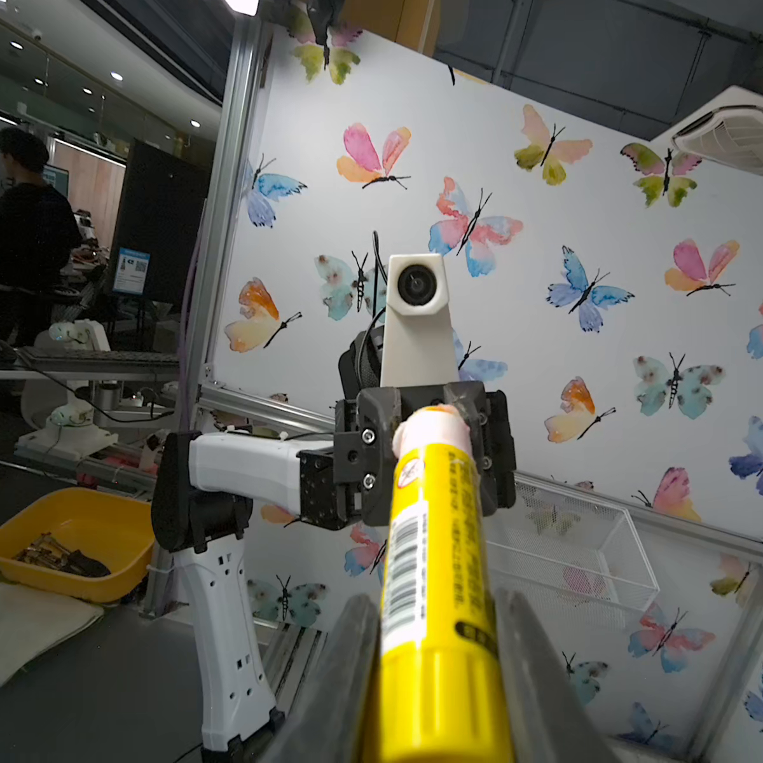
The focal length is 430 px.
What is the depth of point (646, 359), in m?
0.710
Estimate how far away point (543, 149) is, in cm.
66.0
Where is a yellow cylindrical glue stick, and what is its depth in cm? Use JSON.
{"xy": [437, 695], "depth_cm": 6.3}
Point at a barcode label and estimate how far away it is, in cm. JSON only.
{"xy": [403, 615], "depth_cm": 7.5}
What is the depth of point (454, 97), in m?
0.637
